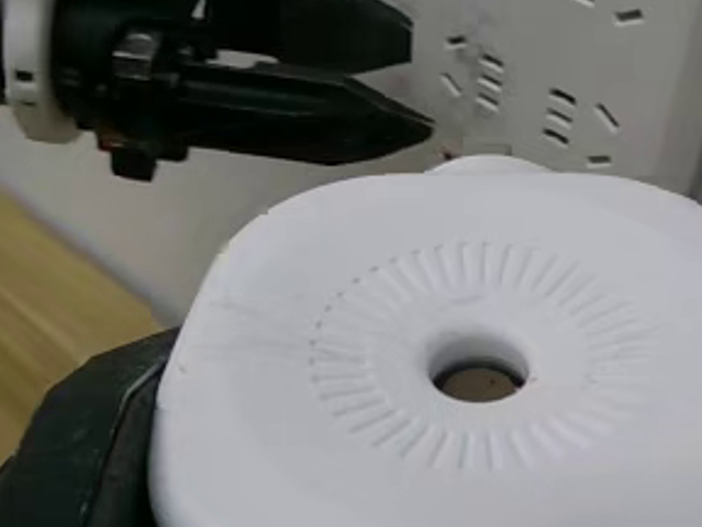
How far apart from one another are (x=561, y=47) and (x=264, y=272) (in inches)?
6.52

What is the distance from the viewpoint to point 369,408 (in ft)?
0.251

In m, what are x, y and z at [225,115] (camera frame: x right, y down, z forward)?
(-0.034, -0.041, 0.267)

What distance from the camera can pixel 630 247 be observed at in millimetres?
90

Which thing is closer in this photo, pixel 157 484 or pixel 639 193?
pixel 157 484

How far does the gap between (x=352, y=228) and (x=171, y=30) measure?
0.189 meters

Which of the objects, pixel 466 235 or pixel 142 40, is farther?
pixel 142 40

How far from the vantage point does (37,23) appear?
25.8cm

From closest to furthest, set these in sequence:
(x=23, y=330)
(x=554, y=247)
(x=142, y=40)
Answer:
(x=554, y=247) < (x=142, y=40) < (x=23, y=330)

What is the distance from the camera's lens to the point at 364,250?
0.093 meters

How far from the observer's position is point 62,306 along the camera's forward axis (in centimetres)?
56.1

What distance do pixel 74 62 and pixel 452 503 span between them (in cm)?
22.5

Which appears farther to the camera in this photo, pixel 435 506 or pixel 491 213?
pixel 491 213

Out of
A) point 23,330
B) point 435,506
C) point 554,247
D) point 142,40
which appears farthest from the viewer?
point 23,330

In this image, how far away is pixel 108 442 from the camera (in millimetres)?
74

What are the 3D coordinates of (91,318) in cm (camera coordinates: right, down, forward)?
(-14.7, 3.1, 55.2)

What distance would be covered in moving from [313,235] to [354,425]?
2.6cm

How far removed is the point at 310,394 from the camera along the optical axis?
0.078 m

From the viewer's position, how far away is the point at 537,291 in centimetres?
8.8

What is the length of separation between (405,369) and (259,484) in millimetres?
17

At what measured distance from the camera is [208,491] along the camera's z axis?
7.1cm

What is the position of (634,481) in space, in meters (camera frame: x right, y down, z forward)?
(0.020, 0.016, 0.068)
